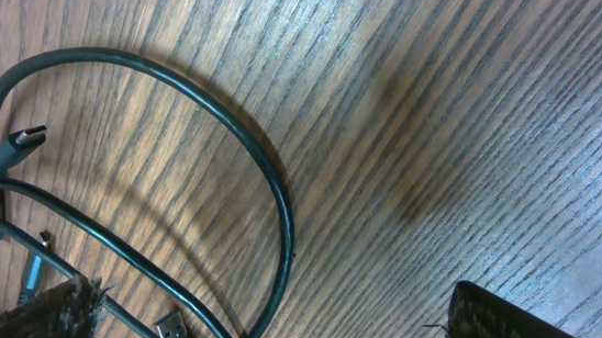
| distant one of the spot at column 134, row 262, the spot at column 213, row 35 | spot at column 134, row 262 |
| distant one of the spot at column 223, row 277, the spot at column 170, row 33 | spot at column 223, row 277 |
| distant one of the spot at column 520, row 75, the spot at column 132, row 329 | spot at column 132, row 329 |
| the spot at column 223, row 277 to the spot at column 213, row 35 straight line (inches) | 3.8 |
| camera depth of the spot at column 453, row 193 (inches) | 4.6 |
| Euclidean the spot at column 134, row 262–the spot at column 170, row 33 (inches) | 3.5 |
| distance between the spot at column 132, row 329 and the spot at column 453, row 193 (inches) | 6.3 |
